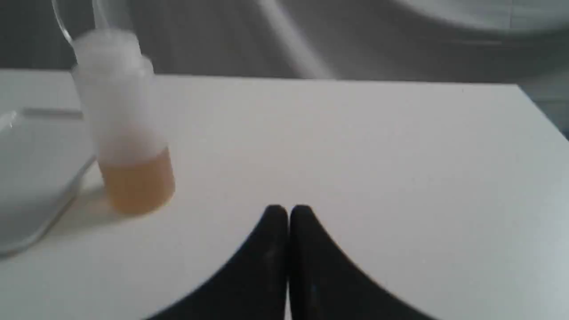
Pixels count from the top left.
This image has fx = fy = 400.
**Measured only along the gripper's pointing direction, how far away from the fingertips is the bottle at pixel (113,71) in millimetres?**
about 225 millimeters

**Quick one: lateral offset from the jaws to the bottle in millimetres?**
left by 145 millimeters

**How much up-down offset separates the bottle from the TCP's approach line in the tool frame in millimetres?**
up by 8 millimeters

